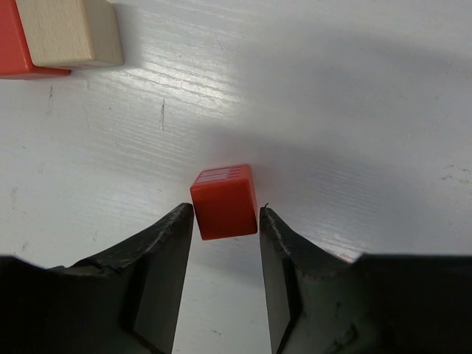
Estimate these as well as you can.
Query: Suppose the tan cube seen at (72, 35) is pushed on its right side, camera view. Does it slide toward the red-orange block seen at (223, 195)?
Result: No
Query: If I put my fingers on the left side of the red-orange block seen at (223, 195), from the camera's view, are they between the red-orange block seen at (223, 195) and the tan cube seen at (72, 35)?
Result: Yes
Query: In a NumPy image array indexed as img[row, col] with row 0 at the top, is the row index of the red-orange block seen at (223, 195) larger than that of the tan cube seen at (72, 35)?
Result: Yes
